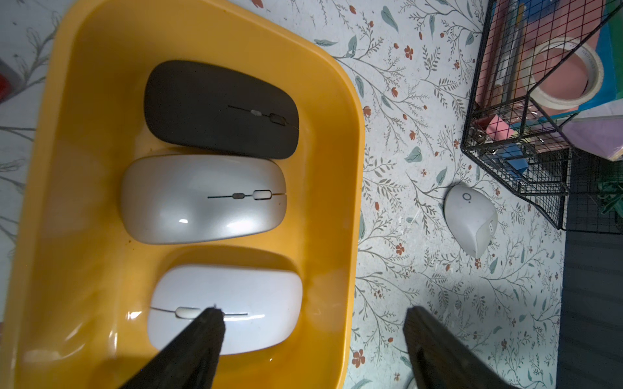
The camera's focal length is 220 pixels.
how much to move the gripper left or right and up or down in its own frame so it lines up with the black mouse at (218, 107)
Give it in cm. You'd move 6.4 cm to the left and 7.0 cm up.
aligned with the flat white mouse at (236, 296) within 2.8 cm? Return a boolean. false
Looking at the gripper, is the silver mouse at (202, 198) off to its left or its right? Easy: left.
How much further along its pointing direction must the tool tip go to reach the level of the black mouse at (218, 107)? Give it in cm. 10.0 cm from the fingertips.
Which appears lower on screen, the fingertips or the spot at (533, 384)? In the image, the spot at (533, 384) appears lower than the fingertips.
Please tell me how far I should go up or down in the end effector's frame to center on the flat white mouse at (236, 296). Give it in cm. Shift 4.1 cm down.
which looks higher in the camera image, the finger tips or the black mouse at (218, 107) In the camera image, the black mouse at (218, 107) appears higher than the finger tips.
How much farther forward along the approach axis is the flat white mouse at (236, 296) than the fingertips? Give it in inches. Roughly 1.7 in ahead of the tips.
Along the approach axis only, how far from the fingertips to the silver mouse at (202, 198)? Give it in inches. Estimated 2.6 in.
